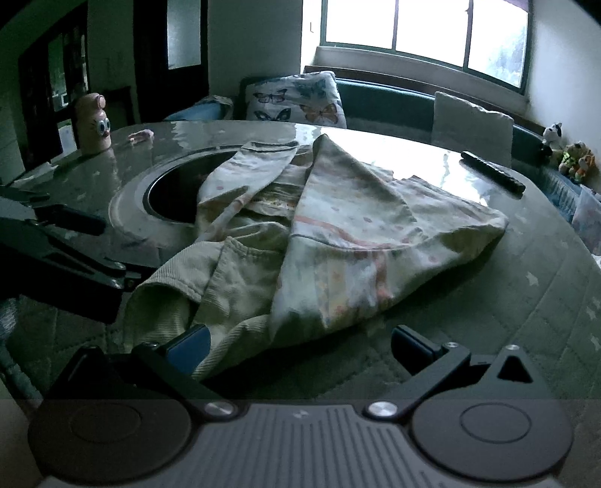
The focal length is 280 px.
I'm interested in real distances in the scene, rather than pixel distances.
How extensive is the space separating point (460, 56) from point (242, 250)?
2898 millimetres

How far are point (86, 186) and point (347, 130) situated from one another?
1.815 feet

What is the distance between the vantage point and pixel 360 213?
0.876 ft

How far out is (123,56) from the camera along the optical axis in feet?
5.785

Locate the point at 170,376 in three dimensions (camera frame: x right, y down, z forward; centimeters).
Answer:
(-3.7, 3.3, 6.9)

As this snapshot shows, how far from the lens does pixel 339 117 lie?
5.167 ft

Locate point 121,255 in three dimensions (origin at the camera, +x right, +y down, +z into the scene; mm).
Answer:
(-174, -4, 228)

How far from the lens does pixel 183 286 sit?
161mm

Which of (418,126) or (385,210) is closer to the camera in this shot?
(385,210)

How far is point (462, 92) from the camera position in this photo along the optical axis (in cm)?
189.4

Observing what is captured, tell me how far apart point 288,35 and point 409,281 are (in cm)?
214.4

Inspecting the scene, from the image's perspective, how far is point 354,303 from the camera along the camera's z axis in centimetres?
17.3

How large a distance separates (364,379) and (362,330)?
37mm

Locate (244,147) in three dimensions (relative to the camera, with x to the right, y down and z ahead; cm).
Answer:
(-9.9, -19.6, 45.1)

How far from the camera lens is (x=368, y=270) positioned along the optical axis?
0.648ft

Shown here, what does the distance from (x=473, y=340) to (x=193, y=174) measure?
1.333 feet

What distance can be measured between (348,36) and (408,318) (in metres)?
2.830

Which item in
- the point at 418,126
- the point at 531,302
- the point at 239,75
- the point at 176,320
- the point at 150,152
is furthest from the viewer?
the point at 239,75

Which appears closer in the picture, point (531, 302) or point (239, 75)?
point (531, 302)

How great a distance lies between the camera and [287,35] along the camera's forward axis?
154.7cm

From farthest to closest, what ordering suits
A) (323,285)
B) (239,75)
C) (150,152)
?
(239,75) > (150,152) > (323,285)

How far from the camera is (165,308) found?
157mm

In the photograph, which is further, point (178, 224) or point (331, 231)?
point (178, 224)
